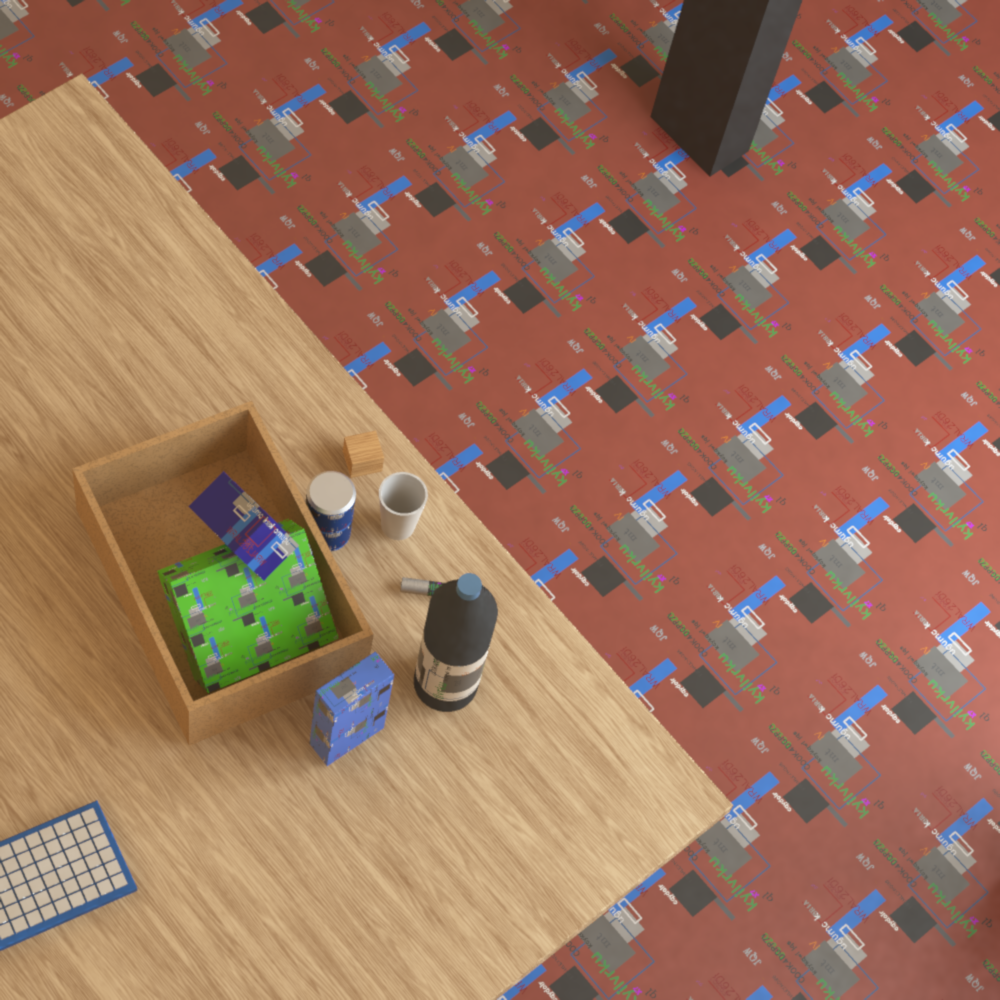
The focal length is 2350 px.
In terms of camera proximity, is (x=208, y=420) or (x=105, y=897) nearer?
(x=105, y=897)

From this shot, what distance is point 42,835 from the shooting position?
2.985 metres

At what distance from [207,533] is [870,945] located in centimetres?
128.2

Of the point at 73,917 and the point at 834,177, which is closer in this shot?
the point at 73,917

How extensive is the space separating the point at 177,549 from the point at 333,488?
241 millimetres

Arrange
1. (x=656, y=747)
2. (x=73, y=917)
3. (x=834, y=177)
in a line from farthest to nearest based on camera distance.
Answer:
1. (x=834, y=177)
2. (x=656, y=747)
3. (x=73, y=917)

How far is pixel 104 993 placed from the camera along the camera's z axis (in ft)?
9.580

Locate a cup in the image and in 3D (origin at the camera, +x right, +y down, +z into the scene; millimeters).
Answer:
(401, 504), at (-137, 6, 3255)

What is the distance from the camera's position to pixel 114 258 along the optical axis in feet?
11.182

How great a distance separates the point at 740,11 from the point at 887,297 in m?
0.622

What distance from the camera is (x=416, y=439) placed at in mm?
4031

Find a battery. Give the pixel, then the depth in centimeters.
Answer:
(419, 586), 320.2 centimeters

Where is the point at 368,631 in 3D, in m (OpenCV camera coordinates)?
(-0.171, 0.171, 3.054)

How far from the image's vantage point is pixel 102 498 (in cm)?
320.3

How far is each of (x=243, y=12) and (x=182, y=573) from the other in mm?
1706

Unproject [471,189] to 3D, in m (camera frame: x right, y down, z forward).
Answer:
(-0.052, -0.566, 4.282)

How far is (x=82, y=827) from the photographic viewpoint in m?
2.999

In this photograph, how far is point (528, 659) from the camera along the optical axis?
319.4 cm

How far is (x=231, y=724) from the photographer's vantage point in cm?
308.8
